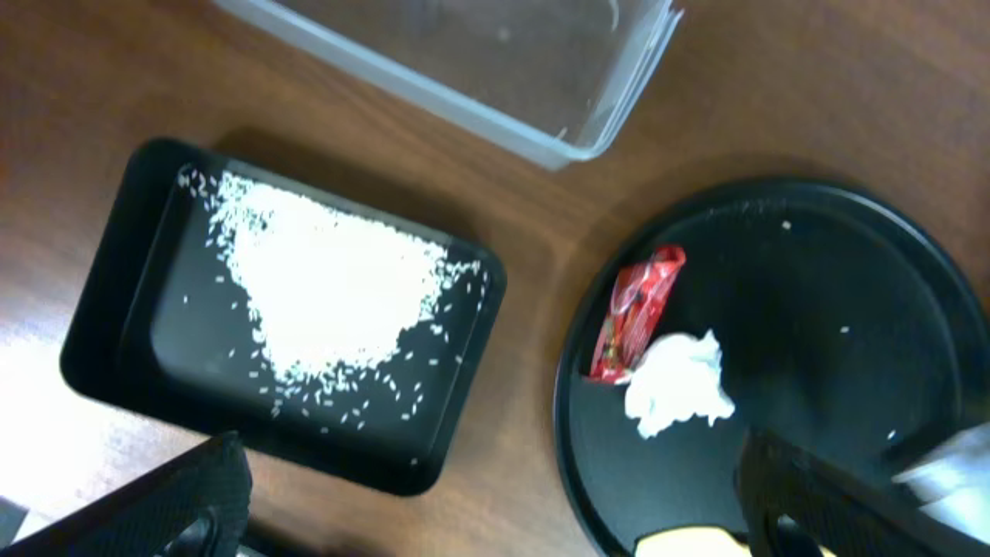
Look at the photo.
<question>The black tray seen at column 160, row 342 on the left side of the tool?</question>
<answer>Yes.</answer>
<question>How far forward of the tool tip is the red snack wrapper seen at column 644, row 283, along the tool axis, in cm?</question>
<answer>Around 25.3 cm.</answer>
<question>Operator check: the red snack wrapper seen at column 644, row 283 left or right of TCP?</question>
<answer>Right.</answer>
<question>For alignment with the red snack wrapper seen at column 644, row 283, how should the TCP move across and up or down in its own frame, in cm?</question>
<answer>Right by 10.6 cm, then down by 9.0 cm.</answer>
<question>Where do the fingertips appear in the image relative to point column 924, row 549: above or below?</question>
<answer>Above.</answer>
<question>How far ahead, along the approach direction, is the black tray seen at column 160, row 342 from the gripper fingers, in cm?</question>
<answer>Around 24.2 cm.</answer>
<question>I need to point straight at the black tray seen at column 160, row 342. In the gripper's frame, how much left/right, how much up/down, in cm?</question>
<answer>Left by 25.1 cm, then down by 13.4 cm.</answer>
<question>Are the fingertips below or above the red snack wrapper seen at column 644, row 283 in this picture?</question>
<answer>Below.</answer>
